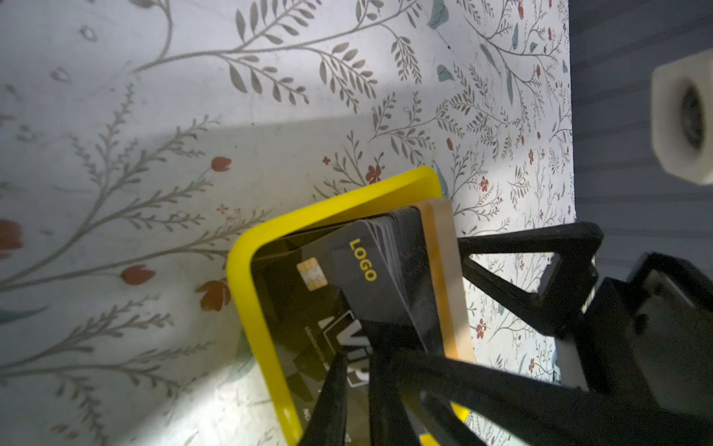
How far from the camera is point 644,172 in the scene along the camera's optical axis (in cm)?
41.2

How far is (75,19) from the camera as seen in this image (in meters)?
0.072

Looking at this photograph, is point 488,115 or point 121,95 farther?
point 488,115

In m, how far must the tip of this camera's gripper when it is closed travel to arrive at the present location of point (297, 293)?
0.034

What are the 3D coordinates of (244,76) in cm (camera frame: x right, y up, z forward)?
(-4.5, 5.6, 10.1)

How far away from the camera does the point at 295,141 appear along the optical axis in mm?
115

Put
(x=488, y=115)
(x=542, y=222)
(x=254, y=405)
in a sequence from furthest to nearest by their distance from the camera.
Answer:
(x=542, y=222), (x=488, y=115), (x=254, y=405)

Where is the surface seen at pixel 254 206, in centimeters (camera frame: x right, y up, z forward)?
(-4.2, 0.7, 10.5)

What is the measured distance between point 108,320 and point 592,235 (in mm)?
209

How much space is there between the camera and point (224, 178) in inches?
3.83

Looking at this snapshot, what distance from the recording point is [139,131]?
0.081m

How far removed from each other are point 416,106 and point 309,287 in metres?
0.135

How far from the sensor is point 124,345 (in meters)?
0.080

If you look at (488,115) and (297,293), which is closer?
(297,293)

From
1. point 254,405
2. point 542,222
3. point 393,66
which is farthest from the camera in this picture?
point 542,222

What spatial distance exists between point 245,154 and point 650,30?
609 mm

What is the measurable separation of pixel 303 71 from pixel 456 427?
146mm

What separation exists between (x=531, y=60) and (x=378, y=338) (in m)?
0.369

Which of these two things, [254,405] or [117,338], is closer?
[117,338]

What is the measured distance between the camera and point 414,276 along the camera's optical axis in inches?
4.03

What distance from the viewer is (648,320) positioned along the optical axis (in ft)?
0.291

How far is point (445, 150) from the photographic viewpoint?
192 mm

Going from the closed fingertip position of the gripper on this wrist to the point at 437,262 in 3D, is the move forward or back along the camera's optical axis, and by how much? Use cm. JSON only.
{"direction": "forward", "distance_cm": 1.8}

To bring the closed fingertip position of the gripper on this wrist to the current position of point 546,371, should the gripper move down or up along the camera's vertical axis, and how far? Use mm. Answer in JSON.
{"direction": "down", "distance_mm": 150}

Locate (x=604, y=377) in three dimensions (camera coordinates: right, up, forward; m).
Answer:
(0.111, -0.064, 0.112)

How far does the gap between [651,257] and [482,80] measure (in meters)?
0.176

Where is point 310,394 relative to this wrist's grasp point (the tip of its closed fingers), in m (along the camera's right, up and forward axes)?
(-0.017, -0.013, 0.005)
